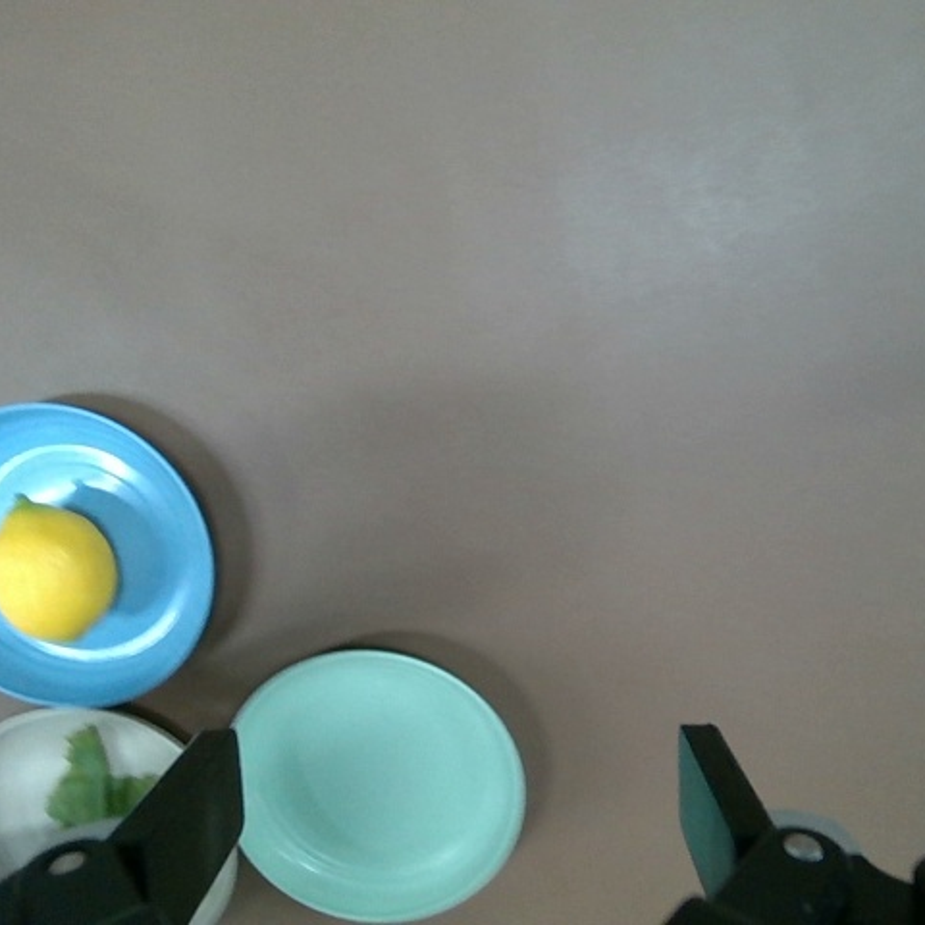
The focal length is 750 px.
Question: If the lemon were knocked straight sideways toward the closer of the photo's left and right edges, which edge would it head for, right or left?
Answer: Left

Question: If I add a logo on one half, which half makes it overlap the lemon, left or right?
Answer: Left

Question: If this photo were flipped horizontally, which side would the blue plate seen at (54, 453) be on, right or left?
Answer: Right

